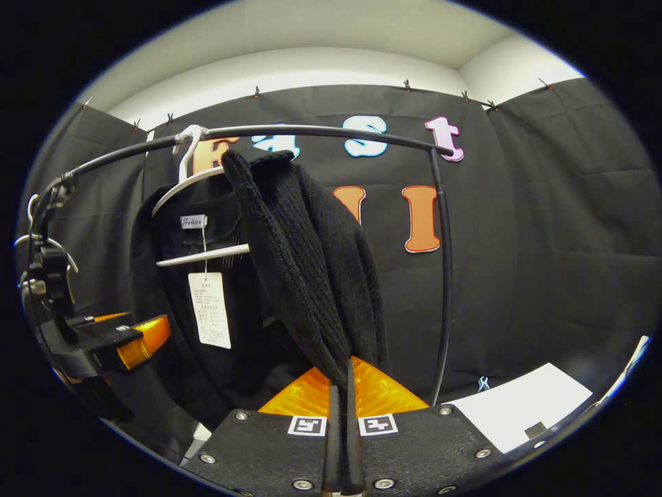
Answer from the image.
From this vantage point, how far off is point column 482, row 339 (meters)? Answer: 0.909
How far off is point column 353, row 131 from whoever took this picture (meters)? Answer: 0.293
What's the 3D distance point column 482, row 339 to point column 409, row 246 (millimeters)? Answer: 772
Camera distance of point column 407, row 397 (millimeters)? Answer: 76
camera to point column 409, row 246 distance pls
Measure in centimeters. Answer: 90.6
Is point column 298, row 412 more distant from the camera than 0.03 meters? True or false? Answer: true
